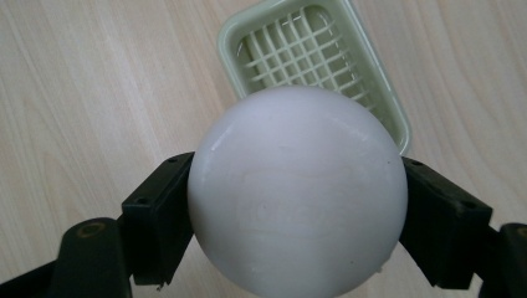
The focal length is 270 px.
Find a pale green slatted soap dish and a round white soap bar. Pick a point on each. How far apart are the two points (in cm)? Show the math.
Pale green slatted soap dish: pixel (293, 41), depth ≈ 17.5 cm
Round white soap bar: pixel (297, 179), depth ≈ 6.5 cm
Difference in the image plane ≈ 7.8 cm
Depth difference = 17.5 − 6.5 = 11.0 cm
Total distance = √(difference in the image plane² + depth difference²) = √(7.8² + 11.0²) = 13.5 cm
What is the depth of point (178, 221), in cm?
7.6
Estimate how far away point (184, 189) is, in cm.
8.0
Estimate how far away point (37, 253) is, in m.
0.194
